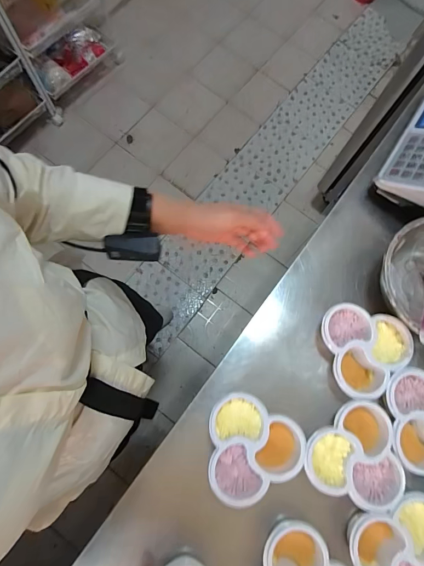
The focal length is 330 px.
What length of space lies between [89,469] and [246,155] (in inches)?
53.82

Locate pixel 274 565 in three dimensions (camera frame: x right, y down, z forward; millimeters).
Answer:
(84, 377, 453)

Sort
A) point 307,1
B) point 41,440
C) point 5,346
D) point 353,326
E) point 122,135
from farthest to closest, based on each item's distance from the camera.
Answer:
1. point 307,1
2. point 122,135
3. point 353,326
4. point 41,440
5. point 5,346

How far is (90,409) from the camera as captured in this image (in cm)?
39.2

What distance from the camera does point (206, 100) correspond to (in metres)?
1.557

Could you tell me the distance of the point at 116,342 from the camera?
1.412ft

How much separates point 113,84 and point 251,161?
28.68 inches

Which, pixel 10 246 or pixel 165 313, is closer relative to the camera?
pixel 10 246

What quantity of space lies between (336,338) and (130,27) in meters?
1.782

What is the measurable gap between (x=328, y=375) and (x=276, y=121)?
4.379ft

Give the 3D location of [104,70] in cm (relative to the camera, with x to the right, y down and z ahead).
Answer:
(-47.9, -95.3, 149.2)

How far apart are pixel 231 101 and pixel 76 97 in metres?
0.700

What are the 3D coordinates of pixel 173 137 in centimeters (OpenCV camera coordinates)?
(-17.0, -65.5, 149.7)

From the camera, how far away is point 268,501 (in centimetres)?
54.8

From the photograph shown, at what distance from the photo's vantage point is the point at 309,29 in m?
1.641

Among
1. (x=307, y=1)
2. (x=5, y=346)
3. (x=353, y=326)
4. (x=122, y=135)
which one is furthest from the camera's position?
(x=307, y=1)

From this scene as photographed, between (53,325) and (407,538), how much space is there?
0.535 m

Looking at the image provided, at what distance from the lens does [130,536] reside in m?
0.486

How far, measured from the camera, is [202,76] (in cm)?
159.3

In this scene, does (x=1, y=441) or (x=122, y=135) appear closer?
(x=1, y=441)

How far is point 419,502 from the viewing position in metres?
0.473

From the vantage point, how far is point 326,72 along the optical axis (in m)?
1.621

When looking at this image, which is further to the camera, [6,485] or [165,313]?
[165,313]
